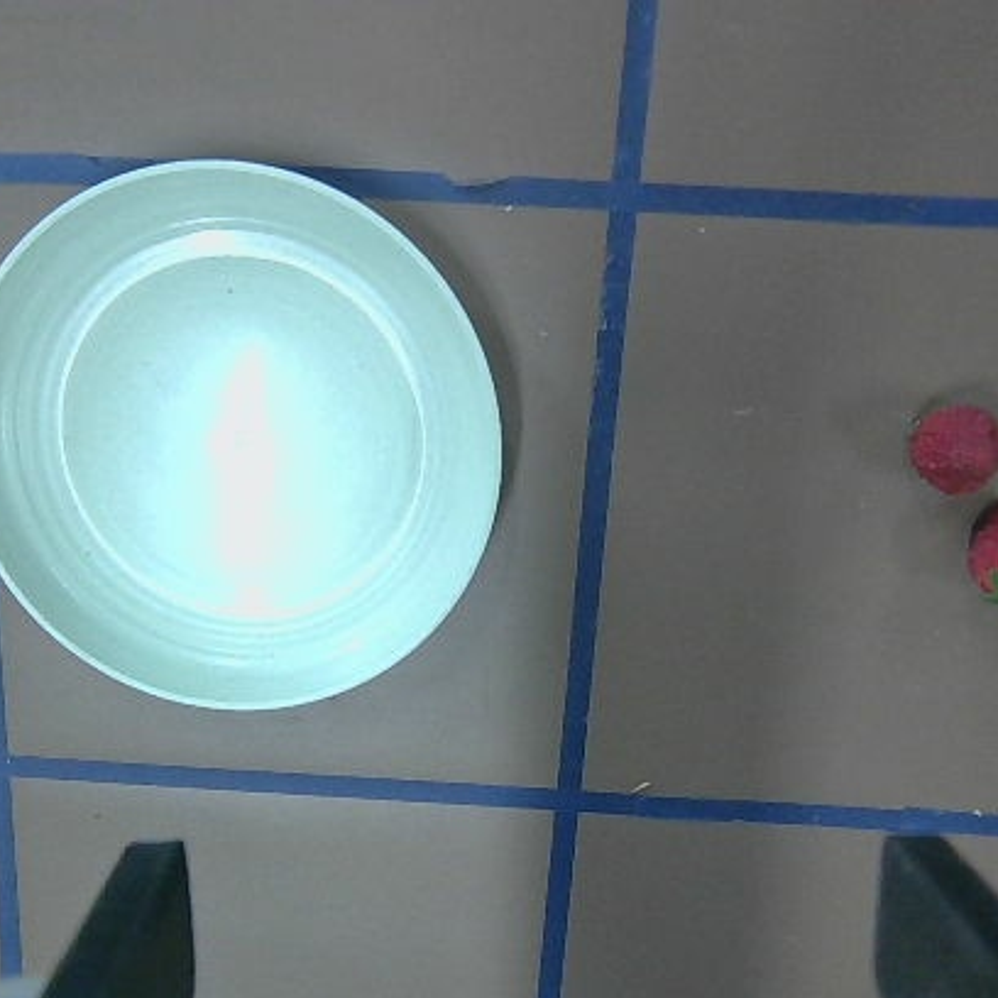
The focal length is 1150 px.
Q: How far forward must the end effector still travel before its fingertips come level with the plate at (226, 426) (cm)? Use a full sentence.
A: The remaining forward travel before the fingers are even with the plate at (226, 426) is 28cm.
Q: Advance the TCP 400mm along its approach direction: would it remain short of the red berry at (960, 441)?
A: no
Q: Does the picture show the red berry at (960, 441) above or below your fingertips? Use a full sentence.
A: In the picture, the red berry at (960, 441) is above the fingertips.
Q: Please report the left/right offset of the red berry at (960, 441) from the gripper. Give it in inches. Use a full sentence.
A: Measured sideways from the fingers, the position of the red berry at (960, 441) is 6in right.
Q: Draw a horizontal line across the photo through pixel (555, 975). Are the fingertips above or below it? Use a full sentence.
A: The fingertips appear above pixel (555, 975) in the photo.
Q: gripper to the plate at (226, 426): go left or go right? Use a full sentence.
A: To line up with the plate at (226, 426), the gripper must shift left.
